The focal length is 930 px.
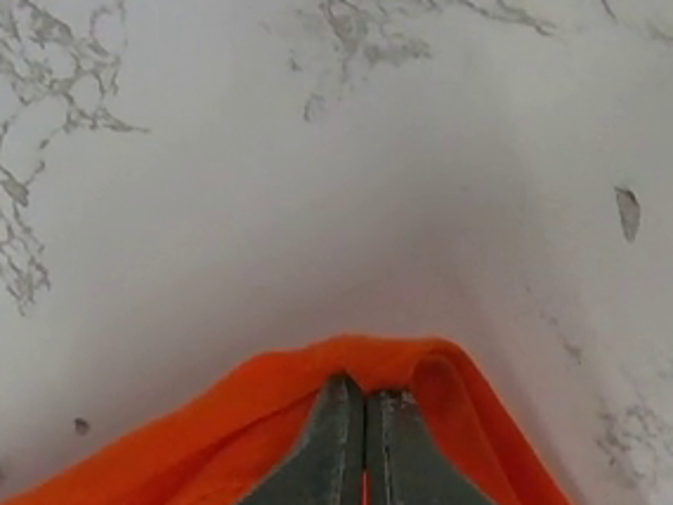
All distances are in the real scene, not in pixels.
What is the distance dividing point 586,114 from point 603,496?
8.5 centimetres

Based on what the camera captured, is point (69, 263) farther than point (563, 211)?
Yes

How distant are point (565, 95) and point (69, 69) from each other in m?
0.123

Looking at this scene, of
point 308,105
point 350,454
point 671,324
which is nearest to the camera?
point 350,454

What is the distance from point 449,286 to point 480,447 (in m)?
0.038

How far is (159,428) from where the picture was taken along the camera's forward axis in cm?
20.2

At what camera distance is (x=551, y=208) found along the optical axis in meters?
0.206

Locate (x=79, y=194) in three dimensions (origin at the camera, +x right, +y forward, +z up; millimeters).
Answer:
(-64, 235, 14)

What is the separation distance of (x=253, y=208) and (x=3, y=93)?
2.91 inches

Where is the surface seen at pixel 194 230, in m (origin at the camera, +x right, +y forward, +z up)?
(-0.034, 0.227, 0.005)

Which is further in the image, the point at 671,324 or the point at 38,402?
the point at 38,402

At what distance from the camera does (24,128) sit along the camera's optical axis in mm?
239

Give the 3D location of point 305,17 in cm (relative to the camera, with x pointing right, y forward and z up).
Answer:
(-0.7, 22.1, 5.6)

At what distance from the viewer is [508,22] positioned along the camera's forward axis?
0.685 feet

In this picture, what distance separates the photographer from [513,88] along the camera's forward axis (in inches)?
8.20

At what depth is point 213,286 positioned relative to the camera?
0.225 m

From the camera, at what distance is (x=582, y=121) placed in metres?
0.205

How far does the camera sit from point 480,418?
0.649ft

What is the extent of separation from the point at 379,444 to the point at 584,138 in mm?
116

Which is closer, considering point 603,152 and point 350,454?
point 350,454

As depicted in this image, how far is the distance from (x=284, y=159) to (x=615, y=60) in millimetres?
79

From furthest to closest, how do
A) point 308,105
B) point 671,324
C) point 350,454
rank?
1. point 308,105
2. point 671,324
3. point 350,454

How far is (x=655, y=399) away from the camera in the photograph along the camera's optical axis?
20.0 centimetres
